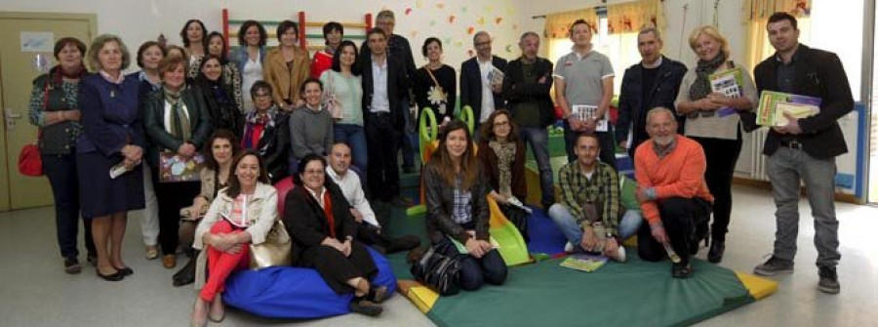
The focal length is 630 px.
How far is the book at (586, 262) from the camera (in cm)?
367.6
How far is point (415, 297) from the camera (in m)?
3.236
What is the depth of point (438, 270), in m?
3.244
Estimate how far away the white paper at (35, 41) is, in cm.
584.0
